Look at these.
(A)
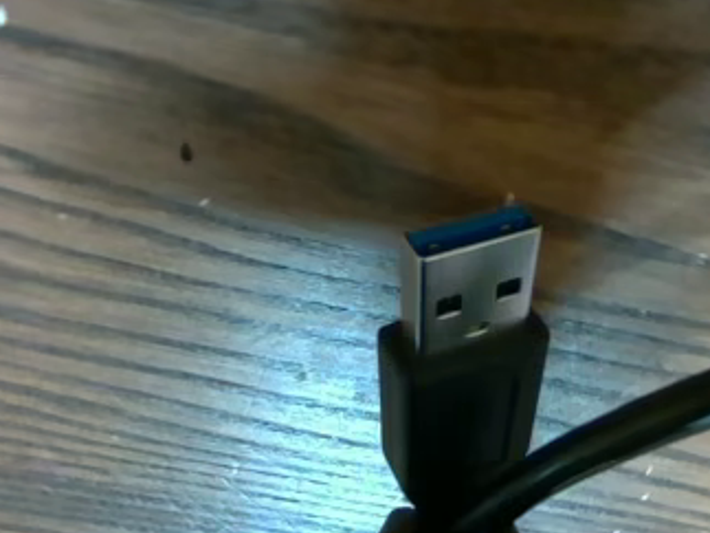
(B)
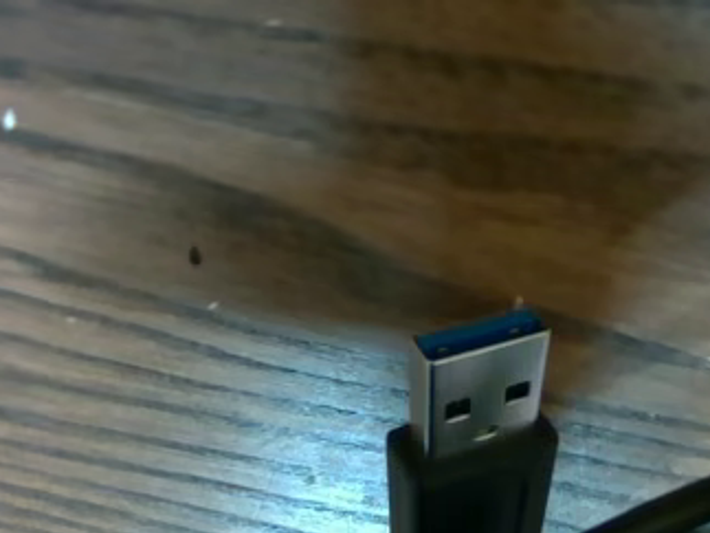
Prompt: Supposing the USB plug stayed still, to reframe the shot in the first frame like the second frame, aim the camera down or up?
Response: up

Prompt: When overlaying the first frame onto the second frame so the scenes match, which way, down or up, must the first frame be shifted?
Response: down

